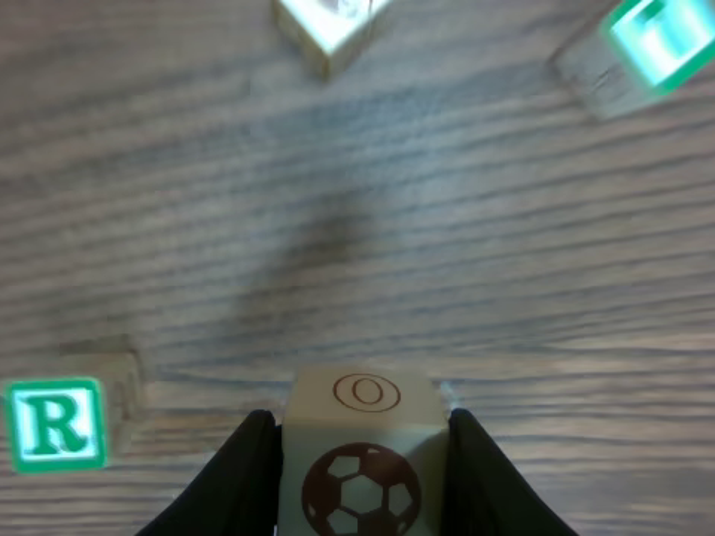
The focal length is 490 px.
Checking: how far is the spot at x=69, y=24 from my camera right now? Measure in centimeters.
16.3
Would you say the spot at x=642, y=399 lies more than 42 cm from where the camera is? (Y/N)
N.
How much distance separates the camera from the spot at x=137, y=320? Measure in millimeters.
175
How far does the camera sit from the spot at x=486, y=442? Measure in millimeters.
79
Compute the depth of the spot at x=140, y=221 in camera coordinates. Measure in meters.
0.171
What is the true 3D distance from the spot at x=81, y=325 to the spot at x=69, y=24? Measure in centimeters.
10.5
